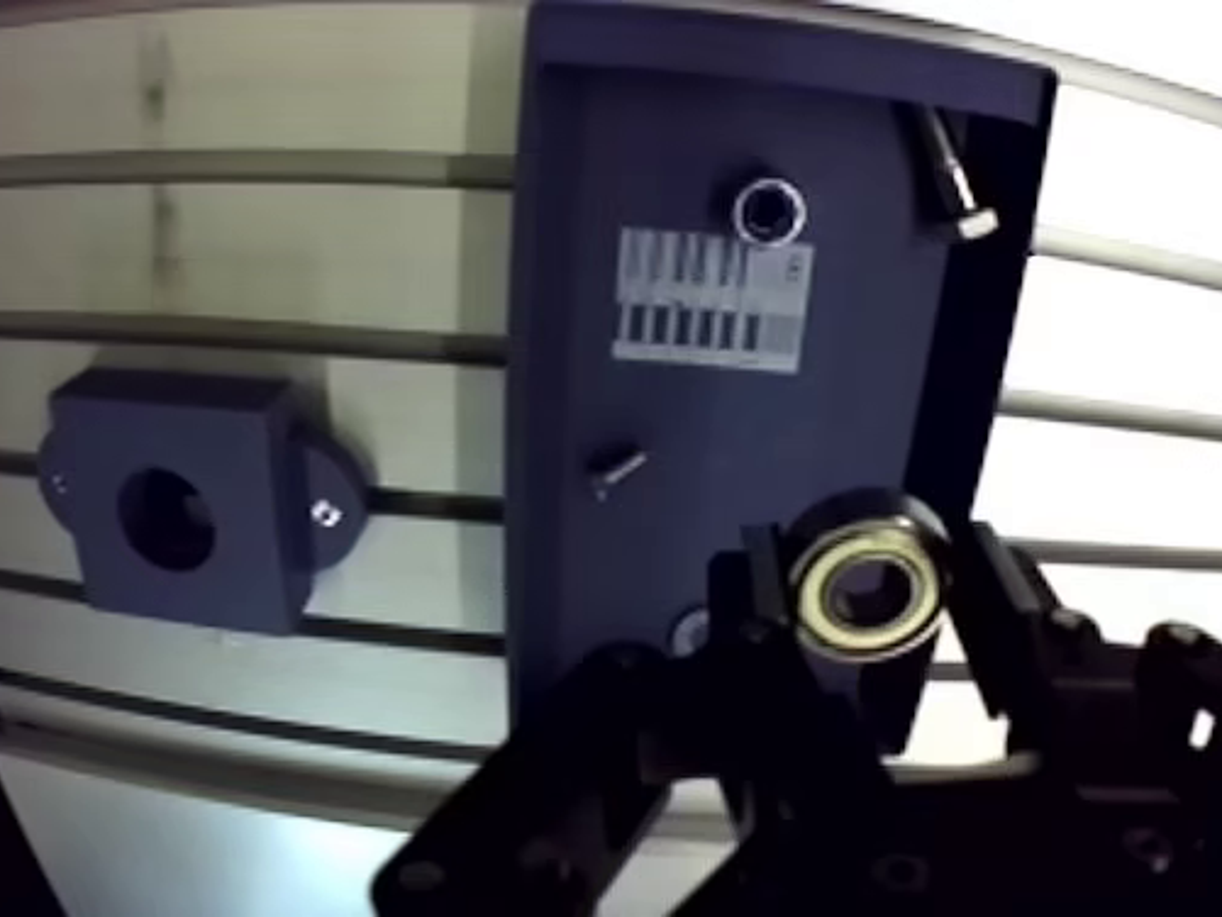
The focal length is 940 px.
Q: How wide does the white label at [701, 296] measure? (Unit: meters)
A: Approx. 0.036 meters.
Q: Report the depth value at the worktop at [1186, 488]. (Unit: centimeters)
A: Approx. 28.6 centimeters.
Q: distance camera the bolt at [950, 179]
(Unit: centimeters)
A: Approx. 22.2 centimeters.
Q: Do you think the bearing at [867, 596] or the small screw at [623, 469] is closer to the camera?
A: The bearing.
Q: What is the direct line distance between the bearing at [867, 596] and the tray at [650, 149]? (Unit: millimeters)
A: Approx. 123 millimeters.
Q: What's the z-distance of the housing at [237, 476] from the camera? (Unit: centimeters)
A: Approx. 23.9 centimeters.
